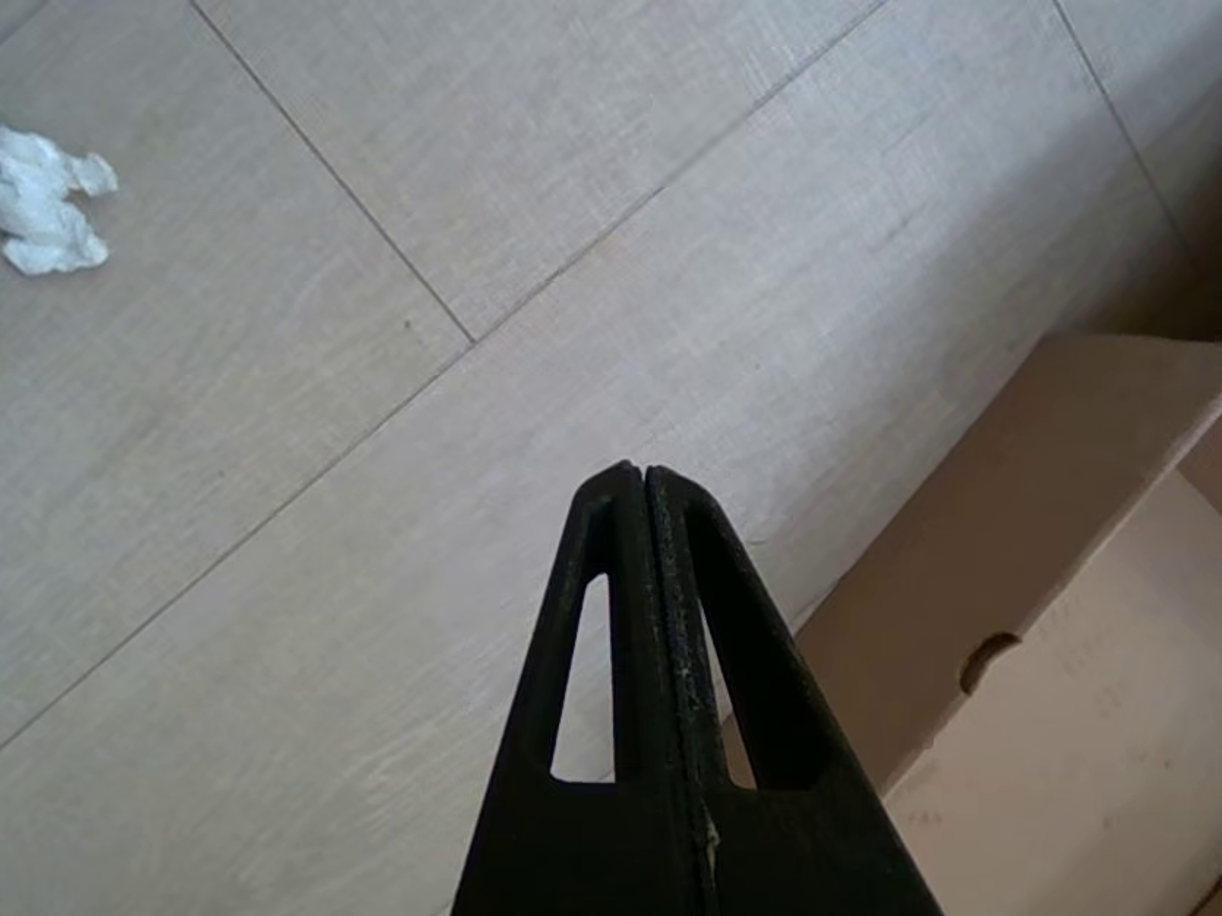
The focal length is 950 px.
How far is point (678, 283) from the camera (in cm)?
45.3
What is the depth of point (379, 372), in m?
0.45
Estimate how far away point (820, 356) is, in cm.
47.1
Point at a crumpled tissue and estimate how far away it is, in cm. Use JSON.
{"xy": [43, 202], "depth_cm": 39.6}
